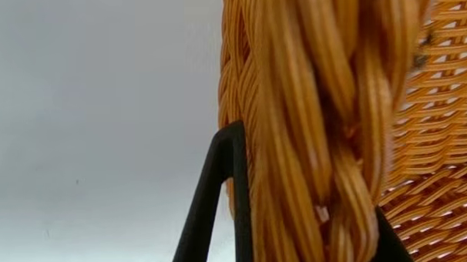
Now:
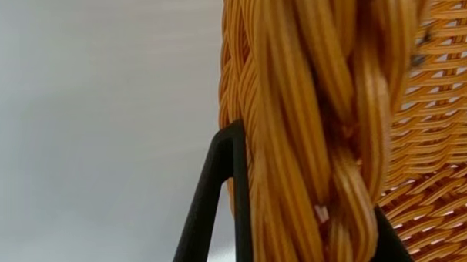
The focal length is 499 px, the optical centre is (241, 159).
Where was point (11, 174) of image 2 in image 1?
[158, 90]
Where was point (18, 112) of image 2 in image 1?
[184, 42]
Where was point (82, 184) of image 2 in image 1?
[199, 119]
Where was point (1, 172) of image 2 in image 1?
[152, 86]
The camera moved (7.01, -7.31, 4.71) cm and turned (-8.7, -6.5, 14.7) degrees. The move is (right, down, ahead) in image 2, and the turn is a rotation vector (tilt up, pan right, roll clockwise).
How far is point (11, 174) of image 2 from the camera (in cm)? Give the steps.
Same point in image 1: (158, 90)
Lens distortion: small
Without the rotation = (158, 90) rotated by (8.7, 6.5, -14.7) degrees = (188, 30)
Disparity in x = 188 - 11 = 177 px
Pixels from centre = 188 - 241 = -53 px
Depth = (focal length * move right - pixels from centre * move ahead) / disparity = (499 * 7.01 - (-53) * 4.71) / 177 = (3497.99 - (-249.63)) / 177 = 3747.62 / 177 = 21.2 cm
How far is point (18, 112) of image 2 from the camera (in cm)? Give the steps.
Same point in image 1: (184, 42)
Lens distortion: small
Without the rotation = (184, 42) rotated by (8.7, 6.5, -14.7) degrees = (200, -27)
Disparity in x = 200 - 18 = 182 px
Pixels from centre = 200 - 241 = -41 px
Depth = (focal length * move right - pixels from centre * move ahead) / disparity = (499 * 7.01 - (-41) * 4.71) / 182 = (3497.99 - (-193.11)) / 182 = 3691.1 / 182 = 20.3 cm
